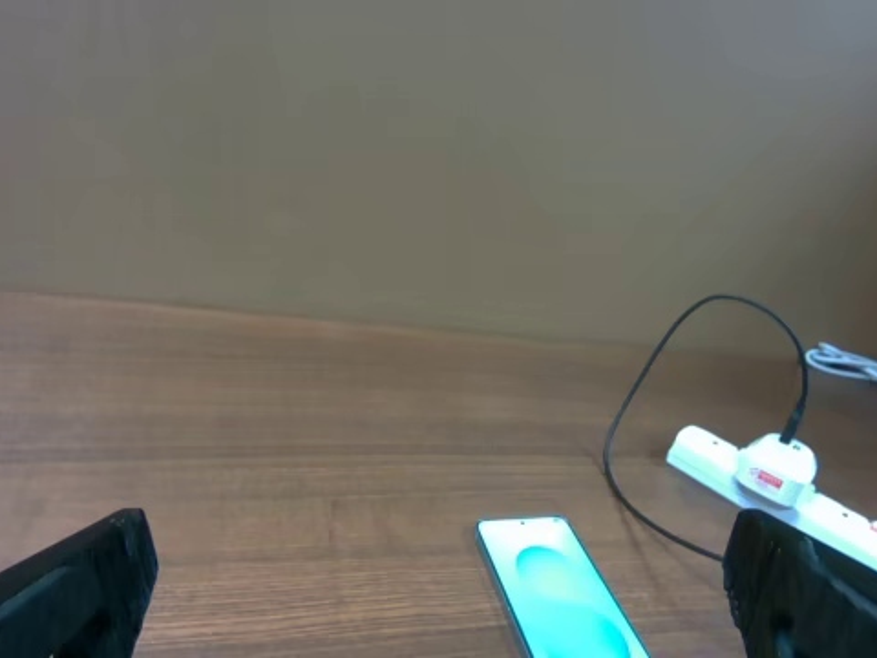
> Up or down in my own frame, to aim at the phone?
down
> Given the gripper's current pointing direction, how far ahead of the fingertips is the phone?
160 mm
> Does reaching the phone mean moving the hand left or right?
right
